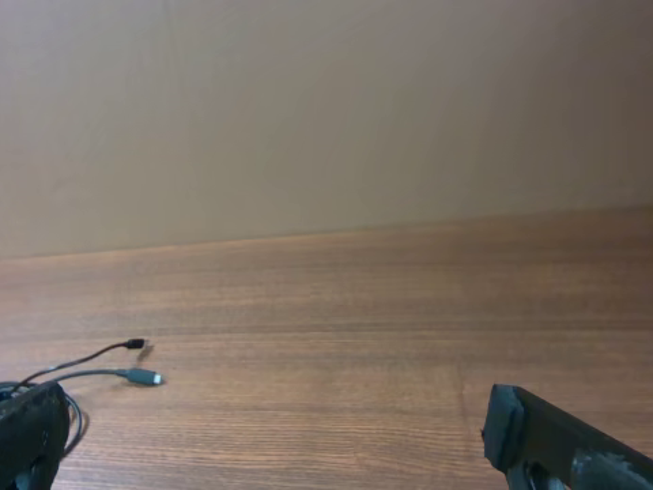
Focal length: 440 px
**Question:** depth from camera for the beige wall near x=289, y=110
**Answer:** Approximately 56.4 cm.

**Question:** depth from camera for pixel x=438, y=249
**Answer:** Approximately 55.1 cm.

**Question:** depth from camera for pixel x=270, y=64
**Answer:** Approximately 53.9 cm.

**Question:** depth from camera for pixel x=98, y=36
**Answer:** Approximately 53.0 cm.

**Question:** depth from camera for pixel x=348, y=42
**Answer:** Approximately 52.4 cm.

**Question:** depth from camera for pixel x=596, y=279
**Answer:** Approximately 45.8 cm.

